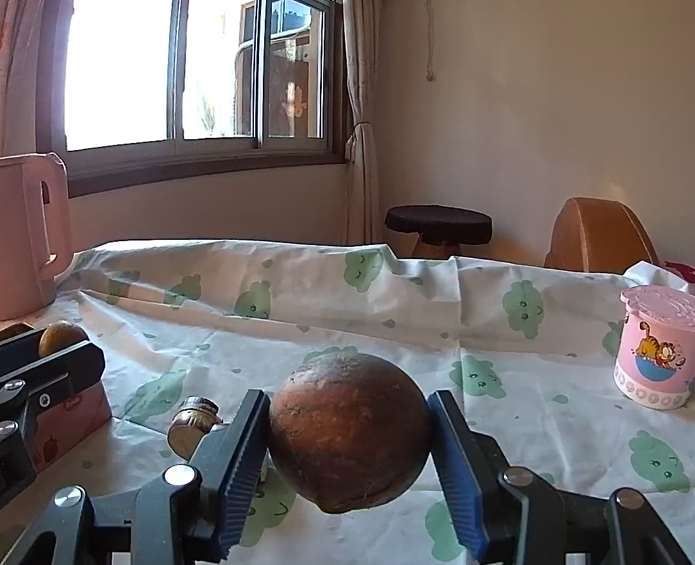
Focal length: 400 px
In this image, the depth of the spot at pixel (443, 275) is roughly 40.9 centimetres.
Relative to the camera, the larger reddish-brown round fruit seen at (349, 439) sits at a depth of 9.1 centimetres.
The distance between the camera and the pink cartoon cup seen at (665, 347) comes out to 23.6 centimetres.
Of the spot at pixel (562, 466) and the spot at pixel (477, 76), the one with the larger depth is the spot at pixel (477, 76).
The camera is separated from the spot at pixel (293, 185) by 201.7 centimetres.
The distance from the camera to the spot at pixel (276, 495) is 19.5 centimetres.
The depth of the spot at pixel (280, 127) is 195.7 centimetres.
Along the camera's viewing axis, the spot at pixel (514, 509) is 6.4 centimetres out.
